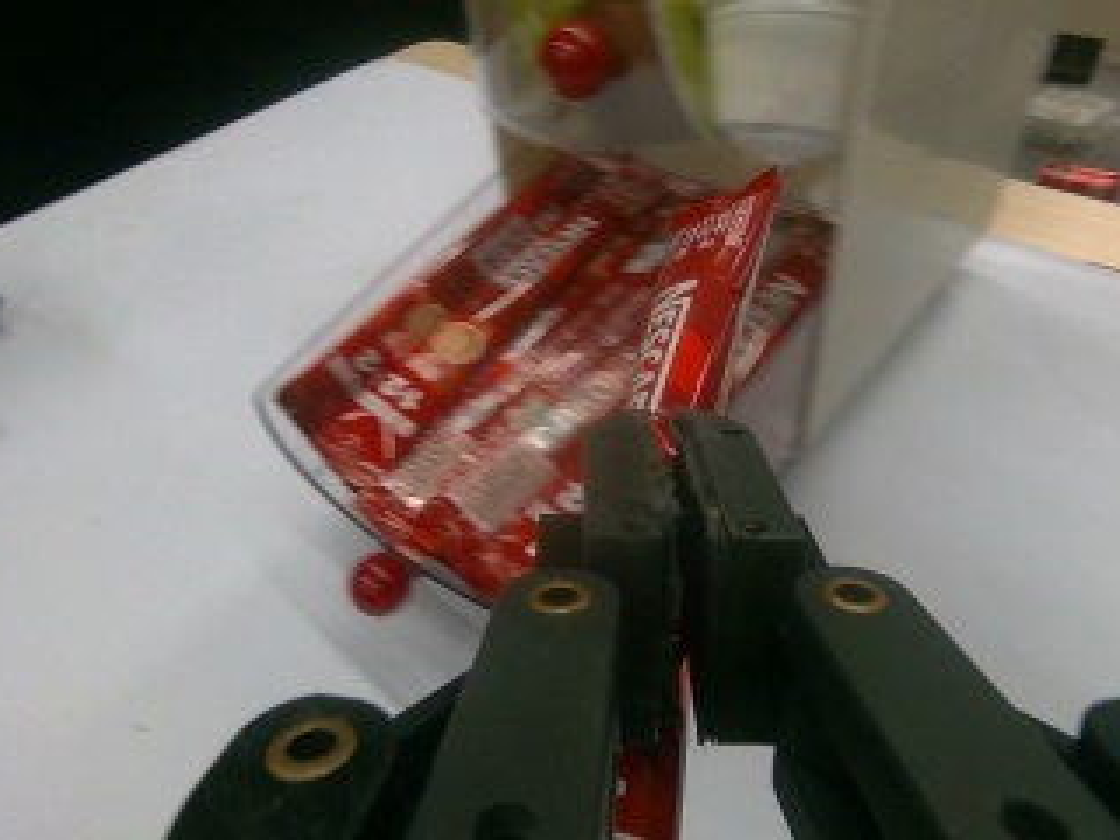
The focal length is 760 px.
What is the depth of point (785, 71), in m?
0.17
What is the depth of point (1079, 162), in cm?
160.9
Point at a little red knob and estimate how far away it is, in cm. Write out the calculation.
Pixel: (379, 582)
Opposite edges: (360, 563), (400, 603)
Size in pixels = √((400 − 360)² + (603 − 563)²) = 57 px
Physical size ≈ 1.5 cm
Depth = focal length × physical size ÷ size in pixels = 760 × 1.5 ÷ 57 = 20.0 cm
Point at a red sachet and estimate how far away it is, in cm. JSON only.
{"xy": [719, 278], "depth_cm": 14.1}
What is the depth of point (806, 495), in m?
0.26
